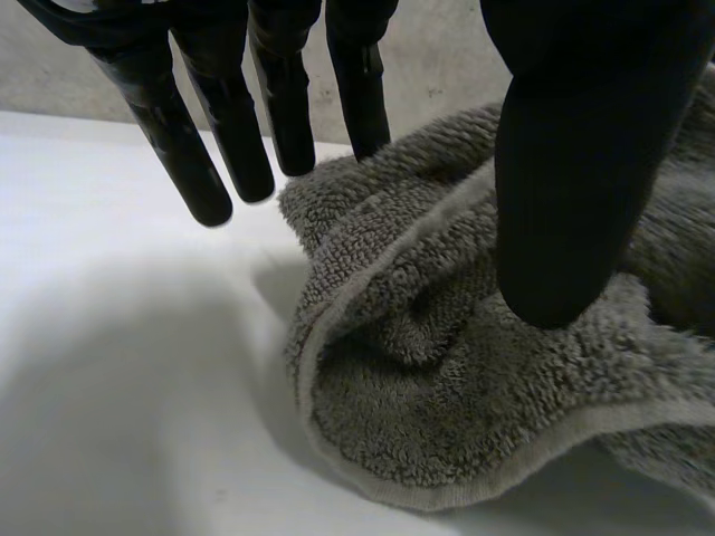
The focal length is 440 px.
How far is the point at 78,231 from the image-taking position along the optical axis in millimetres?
373

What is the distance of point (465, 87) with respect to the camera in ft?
2.64

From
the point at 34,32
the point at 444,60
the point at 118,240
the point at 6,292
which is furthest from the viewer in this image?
the point at 444,60

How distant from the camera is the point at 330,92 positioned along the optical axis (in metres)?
0.69

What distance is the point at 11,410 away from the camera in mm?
240

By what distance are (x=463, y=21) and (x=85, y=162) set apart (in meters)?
0.63

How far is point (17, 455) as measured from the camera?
224 millimetres

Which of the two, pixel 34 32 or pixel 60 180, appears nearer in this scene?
pixel 60 180

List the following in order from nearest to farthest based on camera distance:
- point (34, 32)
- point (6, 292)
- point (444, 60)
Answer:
point (6, 292) → point (34, 32) → point (444, 60)

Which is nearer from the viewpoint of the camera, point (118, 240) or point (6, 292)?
point (6, 292)

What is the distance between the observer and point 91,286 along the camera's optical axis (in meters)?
0.33

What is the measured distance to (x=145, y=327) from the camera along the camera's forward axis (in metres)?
0.31

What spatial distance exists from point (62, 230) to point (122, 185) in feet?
0.32

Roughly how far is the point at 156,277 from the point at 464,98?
0.67 m

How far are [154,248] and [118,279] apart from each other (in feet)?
0.17

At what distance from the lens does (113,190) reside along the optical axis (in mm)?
437

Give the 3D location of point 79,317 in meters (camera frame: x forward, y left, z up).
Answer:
(0.304, 0.194, -0.032)

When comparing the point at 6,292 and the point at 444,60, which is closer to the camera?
the point at 6,292

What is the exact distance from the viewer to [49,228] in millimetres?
366

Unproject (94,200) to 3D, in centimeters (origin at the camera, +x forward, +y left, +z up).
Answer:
(41.3, 25.1, 6.8)

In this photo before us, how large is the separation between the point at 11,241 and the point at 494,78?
794 millimetres

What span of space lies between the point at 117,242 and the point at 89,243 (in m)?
0.02

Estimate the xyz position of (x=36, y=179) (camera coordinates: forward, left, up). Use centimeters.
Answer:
(41.6, 30.8, 8.9)
